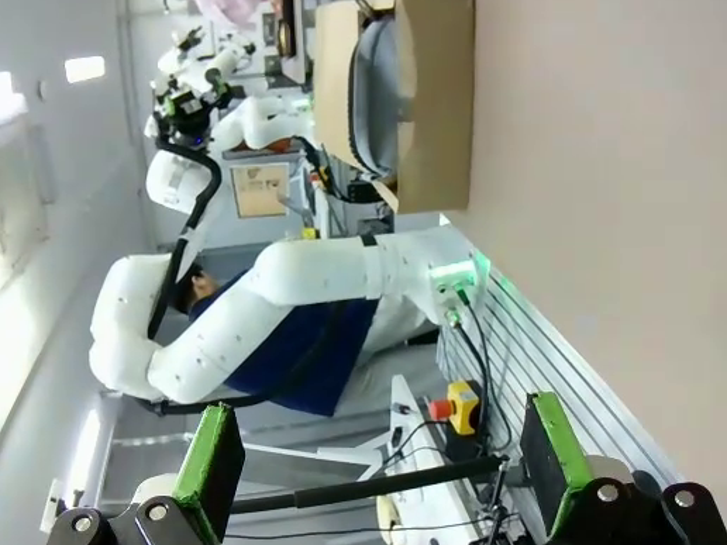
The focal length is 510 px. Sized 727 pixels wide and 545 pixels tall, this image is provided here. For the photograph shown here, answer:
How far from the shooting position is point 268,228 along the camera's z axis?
16.072 feet

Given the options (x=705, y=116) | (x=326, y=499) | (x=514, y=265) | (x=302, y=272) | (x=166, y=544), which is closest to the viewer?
(x=166, y=544)

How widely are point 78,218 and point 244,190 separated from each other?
4.526ft

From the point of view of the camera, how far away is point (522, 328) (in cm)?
77.3

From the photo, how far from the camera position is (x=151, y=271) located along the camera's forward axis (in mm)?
937

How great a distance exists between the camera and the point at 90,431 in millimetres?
3001

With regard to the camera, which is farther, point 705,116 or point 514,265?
point 514,265

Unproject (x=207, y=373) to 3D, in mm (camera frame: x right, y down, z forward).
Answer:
(-263, 172, 830)

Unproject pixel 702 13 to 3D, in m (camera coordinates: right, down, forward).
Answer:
(0.186, -0.141, 0.211)

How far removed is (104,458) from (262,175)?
2286 mm

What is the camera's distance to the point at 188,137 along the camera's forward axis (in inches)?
36.06

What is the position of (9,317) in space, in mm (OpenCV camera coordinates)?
(-1896, 236, 2286)

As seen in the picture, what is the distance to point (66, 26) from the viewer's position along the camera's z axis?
332.1 cm

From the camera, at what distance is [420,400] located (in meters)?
1.082

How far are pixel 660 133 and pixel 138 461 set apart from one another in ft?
12.387

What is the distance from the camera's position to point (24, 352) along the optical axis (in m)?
2.400

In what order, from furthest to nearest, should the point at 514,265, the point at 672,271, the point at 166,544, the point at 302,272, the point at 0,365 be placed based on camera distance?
the point at 0,365, the point at 302,272, the point at 514,265, the point at 672,271, the point at 166,544

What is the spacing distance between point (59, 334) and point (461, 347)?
2922 millimetres

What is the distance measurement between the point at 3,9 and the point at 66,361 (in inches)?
91.26

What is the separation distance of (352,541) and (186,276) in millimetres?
2340

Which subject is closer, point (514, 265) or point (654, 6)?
point (654, 6)

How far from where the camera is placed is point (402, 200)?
0.561 metres
